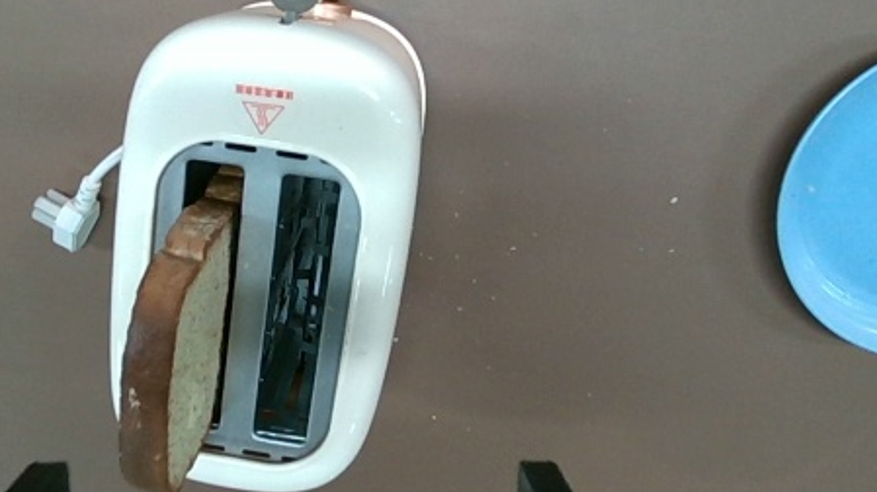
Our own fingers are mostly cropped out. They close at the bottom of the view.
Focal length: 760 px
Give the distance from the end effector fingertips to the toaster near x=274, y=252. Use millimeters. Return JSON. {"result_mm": 175}
